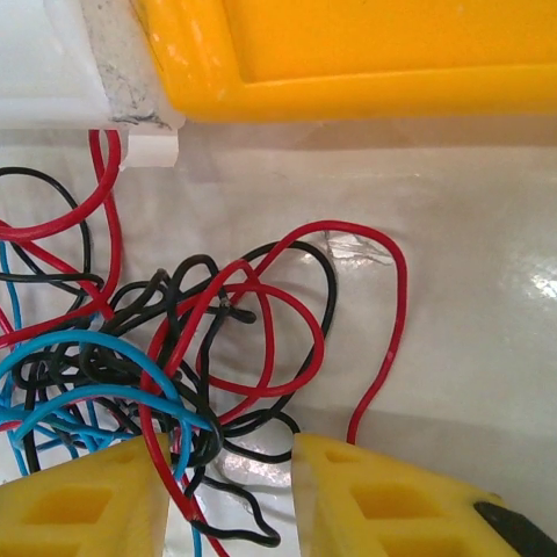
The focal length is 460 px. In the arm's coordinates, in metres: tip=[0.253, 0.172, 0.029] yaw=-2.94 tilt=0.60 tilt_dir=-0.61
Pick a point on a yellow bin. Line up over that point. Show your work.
Yellow bin: at (368, 59)
Going straight down, the gripper lands at: (261, 430)
Offset right in the image ≈ 0.028 m
Offset up in the image ≈ 0.068 m
Image right, in the arm's axes = (cos(yaw), sin(yaw)) = (cos(-2.94), sin(-2.94)) = (-0.980, -0.200)
Image up, in the arm's axes = (-sin(yaw), cos(yaw)) = (0.200, -0.980)
Move = offset right * image right + offset up * image up = 0.028 * (-0.980, -0.200) + 0.068 * (0.200, -0.980) = (-0.014, -0.072) m
New position = tip + move = (0.253, 0.172) + (-0.014, -0.072) = (0.239, 0.100) m
Distance to move = sqrt((-0.014)^2 + (-0.072)^2) = 0.073 m
Lined up before the move (within 0.02 m)? 0.073 >= 0.02, so no
